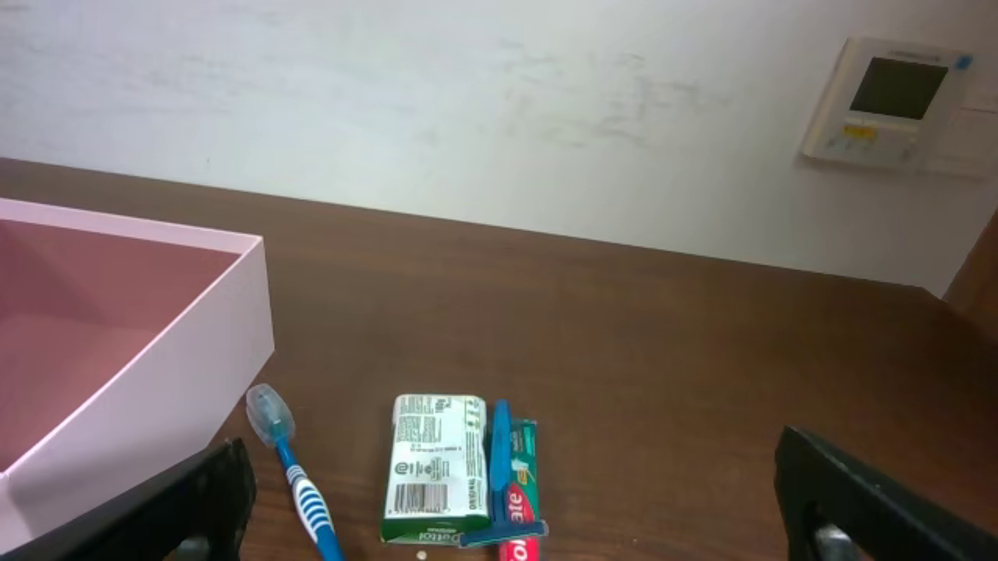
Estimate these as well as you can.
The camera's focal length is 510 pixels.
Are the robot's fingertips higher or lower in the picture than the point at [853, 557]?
higher
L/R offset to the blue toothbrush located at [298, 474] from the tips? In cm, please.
10.4 cm to the left
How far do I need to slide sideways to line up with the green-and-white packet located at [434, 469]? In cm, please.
3.2 cm to the left
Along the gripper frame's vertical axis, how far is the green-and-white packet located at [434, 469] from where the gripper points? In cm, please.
12.6 cm down
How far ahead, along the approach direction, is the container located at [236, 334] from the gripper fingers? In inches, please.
roughly 7.5 in
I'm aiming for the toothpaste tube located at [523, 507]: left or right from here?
right
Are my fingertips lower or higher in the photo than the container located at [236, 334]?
lower
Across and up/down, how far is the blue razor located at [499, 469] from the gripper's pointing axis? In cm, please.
0.2 cm to the right / 13.3 cm down
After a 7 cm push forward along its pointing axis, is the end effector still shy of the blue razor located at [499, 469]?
yes
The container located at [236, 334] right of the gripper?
no
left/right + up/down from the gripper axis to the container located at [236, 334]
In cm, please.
15.7 cm to the left / 8.5 cm down
